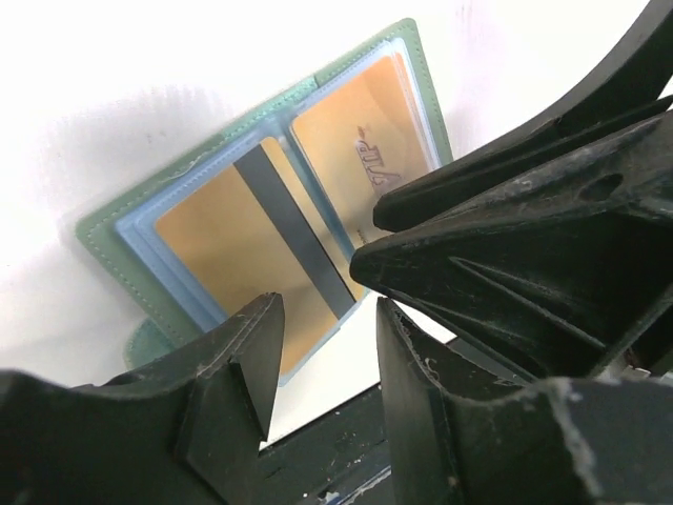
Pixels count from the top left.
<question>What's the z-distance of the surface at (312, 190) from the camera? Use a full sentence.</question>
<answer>In this image, the depth of the surface at (312, 190) is roughly 172 millimeters.</answer>
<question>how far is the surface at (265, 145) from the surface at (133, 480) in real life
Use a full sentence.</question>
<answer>A string stretched from the surface at (133, 480) to the surface at (265, 145) would measure 128 millimeters.</answer>
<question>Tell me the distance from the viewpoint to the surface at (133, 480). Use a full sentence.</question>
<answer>Along the camera's viewing axis, the surface at (133, 480) is 51 millimeters out.</answer>
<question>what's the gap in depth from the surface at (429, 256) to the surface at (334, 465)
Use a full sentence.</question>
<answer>Subtracting the depth of the surface at (429, 256) from that of the surface at (334, 465) gives 99 millimeters.</answer>
